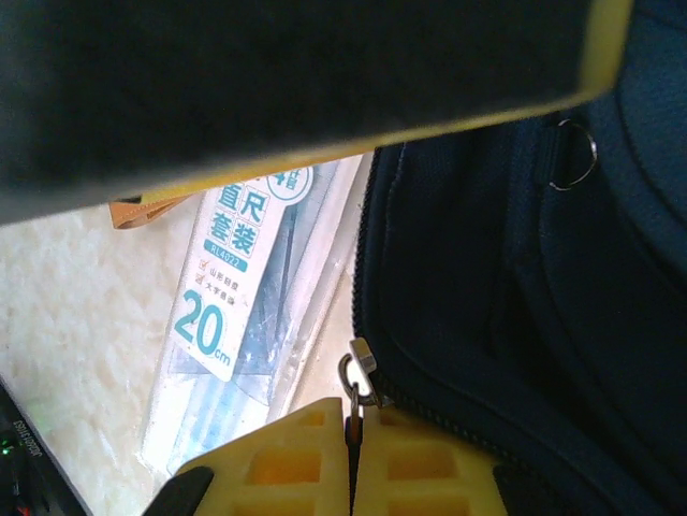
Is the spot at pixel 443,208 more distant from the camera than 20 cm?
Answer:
Nope.
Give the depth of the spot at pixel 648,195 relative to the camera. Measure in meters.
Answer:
Its depth is about 0.084 m.
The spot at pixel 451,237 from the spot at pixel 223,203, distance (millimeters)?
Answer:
Roughly 123 mm.
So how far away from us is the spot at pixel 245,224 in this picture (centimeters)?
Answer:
Around 18.6 cm.
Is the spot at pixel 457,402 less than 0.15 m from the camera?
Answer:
Yep.
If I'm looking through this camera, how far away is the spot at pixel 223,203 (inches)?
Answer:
7.5 in.
